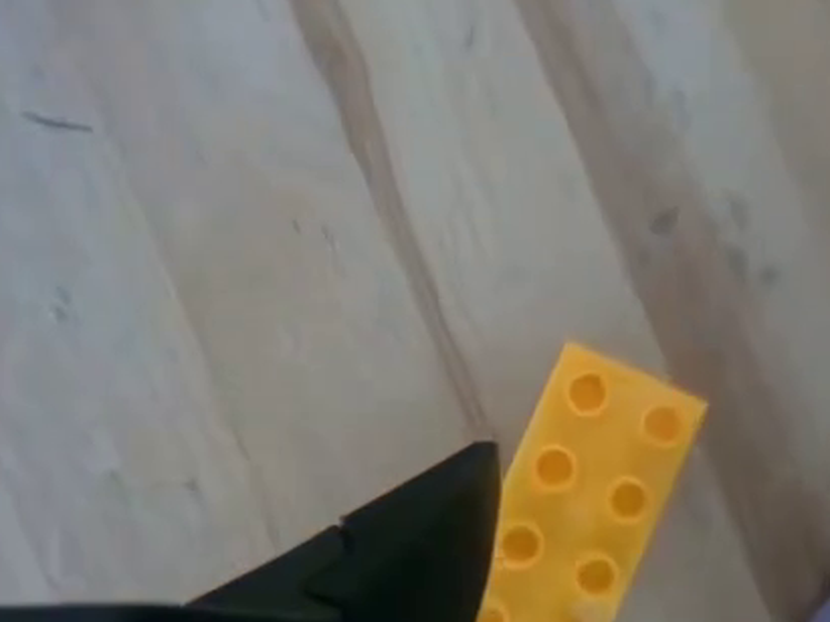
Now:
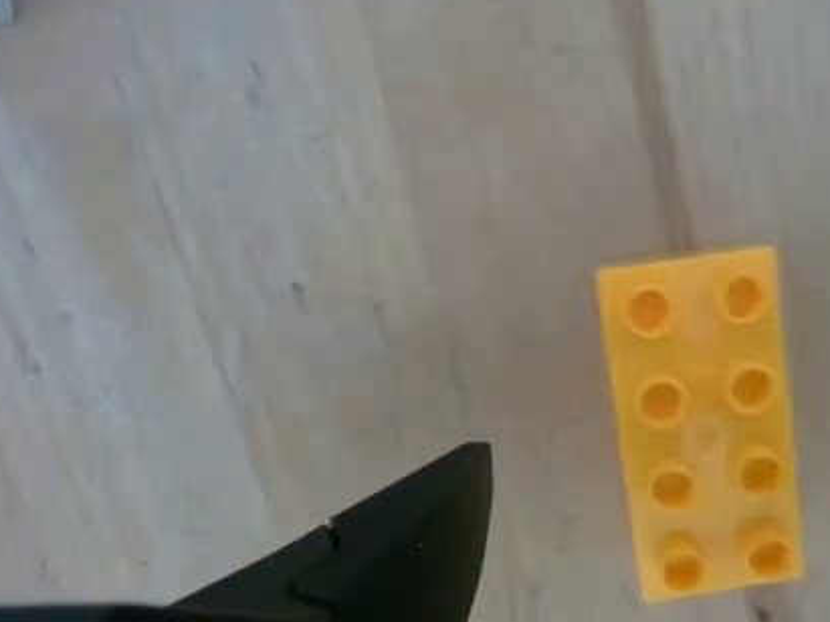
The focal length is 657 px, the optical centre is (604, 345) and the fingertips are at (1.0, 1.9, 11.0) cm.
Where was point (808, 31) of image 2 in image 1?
[543, 193]
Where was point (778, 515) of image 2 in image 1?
out of view
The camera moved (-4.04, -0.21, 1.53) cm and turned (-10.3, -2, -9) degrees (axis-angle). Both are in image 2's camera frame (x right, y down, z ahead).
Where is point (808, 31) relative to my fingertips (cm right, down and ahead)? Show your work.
Same point in image 1: (543, 193)
Lens distortion: small
Without the rotation = (543, 193) rotated by (10.3, 2, 9) degrees = (599, 56)
Shift in x = 599 − 808 = -209 px
Pixels from centre = 599 − 604 = -5 px
Depth = (focal length × move right − pixels from centre × move ahead) / shift = (657 × (-4.04) − (-5) × 1.53) / (-209) = (-2654.28 − (-7.65)) / (-209) = -2646.63 / (-209) = 12.7 cm
Right of the camera = (x − centre x) × depth / focal length = (808 − 604) × 12.7 / 657 = 3.9 cm
Down from the camera = (y − centre y) × depth / focal length = (31 − 345) × 12.7 / 657 = -6.1 cm
From the fingertips = (right, down, depth) − fingertips = (3.9, -6.1, 12.7) − (1.0, 1.9, 11.0) = (2.9, -8.0, 1.7) cm
Would the fingertips close on that exact spot? no
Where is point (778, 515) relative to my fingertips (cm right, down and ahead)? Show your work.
Same point in image 1: out of view, so can't triangulate
Depth by eye ≈ 11.8 cm
Right of the camera = (x − centre x) × depth / focal length = (778 − 604) × 11.8 / 657 = 3.1 cm
Down from the camera = (y − centre y) × depth / focal length = (515 − 345) × 11.8 / 657 = 3.1 cm
From the fingertips = (right, down, depth) − fingertips = (3.1, 3.1, 11.8) − (1.0, 1.9, 11.0) = (2.1, 1.2, 0.8) cm
Would the fingertips close on that exact spot? maybe
